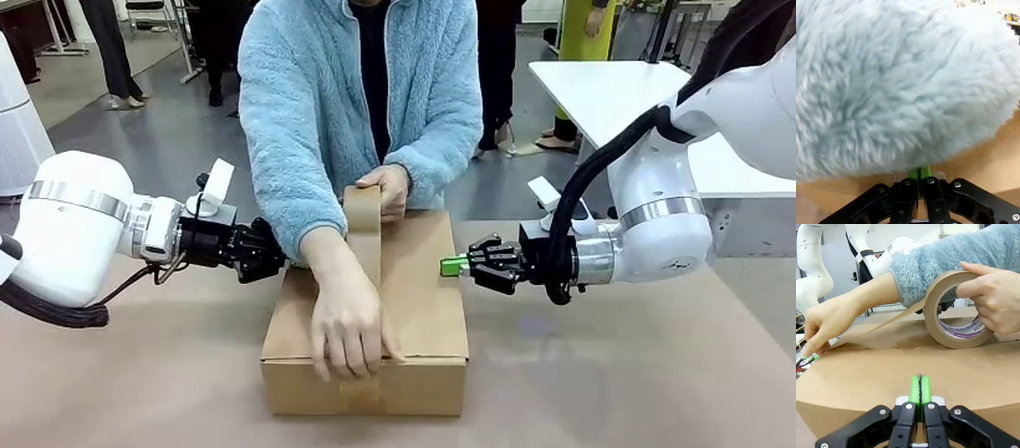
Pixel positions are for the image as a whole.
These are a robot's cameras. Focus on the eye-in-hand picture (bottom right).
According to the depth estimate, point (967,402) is 141 mm from the camera.
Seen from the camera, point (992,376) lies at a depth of 169 mm.
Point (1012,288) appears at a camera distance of 170 mm.
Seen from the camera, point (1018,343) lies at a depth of 224 mm.
